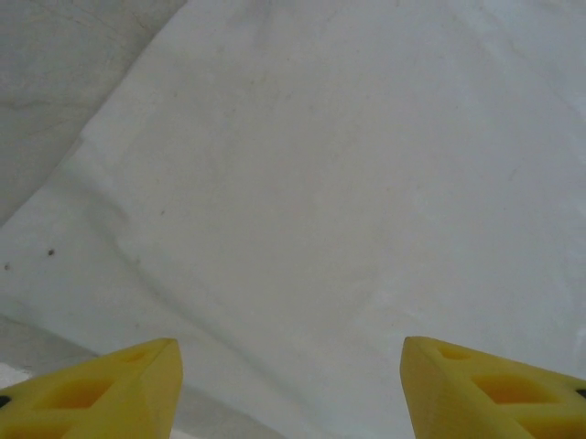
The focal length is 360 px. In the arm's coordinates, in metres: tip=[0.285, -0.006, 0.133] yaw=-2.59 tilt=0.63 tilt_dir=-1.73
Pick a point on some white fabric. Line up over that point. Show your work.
White fabric: at (309, 183)
Spot straight below the gripper: (199, 287)
Offset right in the image ≈ 0.068 m
Offset up in the image ≈ 0.059 m
Image right, in the arm's axes = (cos(yaw), sin(yaw)) = (cos(-2.59), sin(-2.59)) = (-0.852, -0.524)
Image up, in the arm's axes = (-sin(yaw), cos(yaw)) = (0.524, -0.852)
Move = offset right × image right + offset up × image up = 0.068 × (-0.852, -0.524) + 0.059 × (0.524, -0.852) = (-0.027, -0.086) m
New position = tip + move = (0.285, -0.006) + (-0.027, -0.086) = (0.258, -0.092) m
Length of the move = √((-0.027)² + (-0.086)²) = 0.090 m
Already lined up (within 0.02 m)? 0.090 ≥ 0.02, so no
